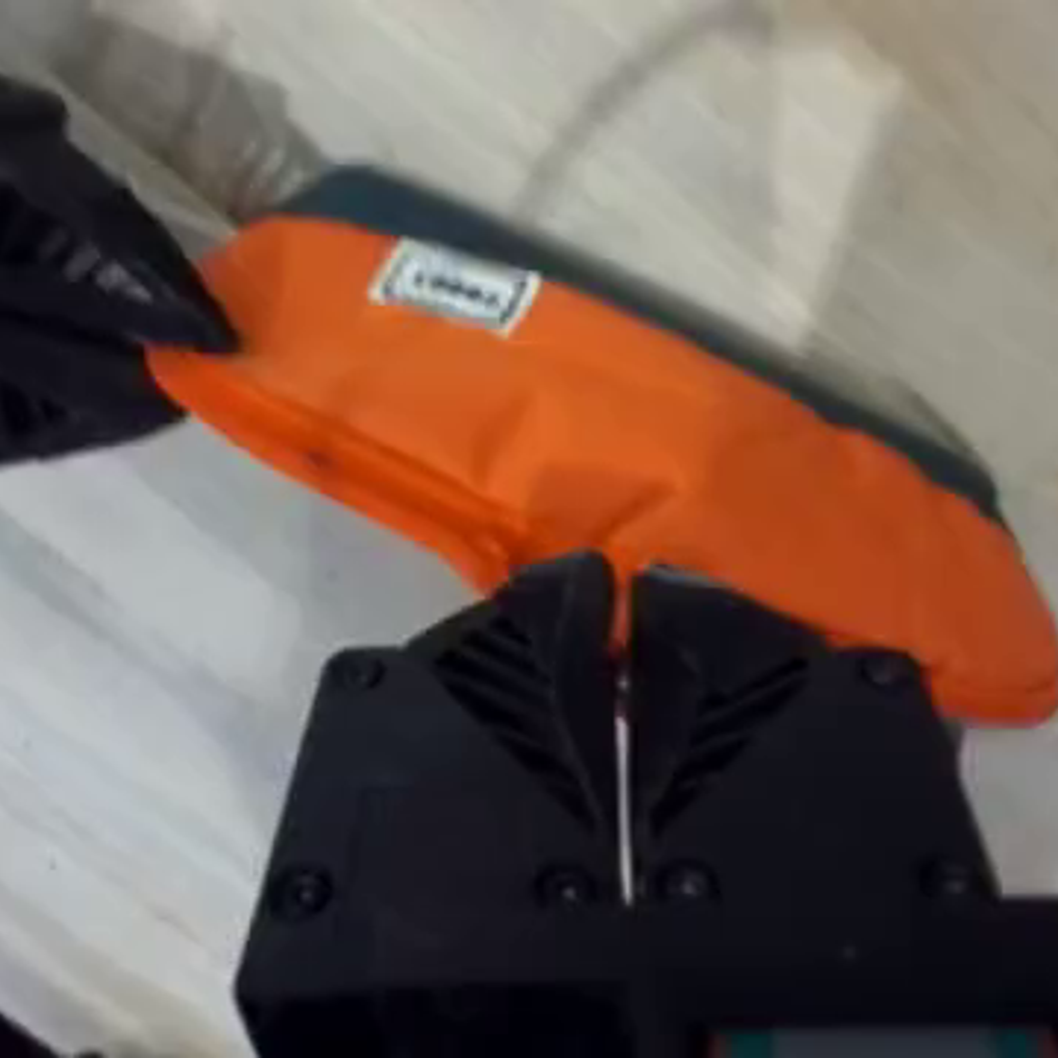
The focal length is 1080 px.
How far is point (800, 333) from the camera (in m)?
0.291
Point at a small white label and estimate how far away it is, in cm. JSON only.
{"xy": [436, 280], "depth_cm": 26.1}
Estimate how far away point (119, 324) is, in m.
0.229
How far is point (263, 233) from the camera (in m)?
0.269
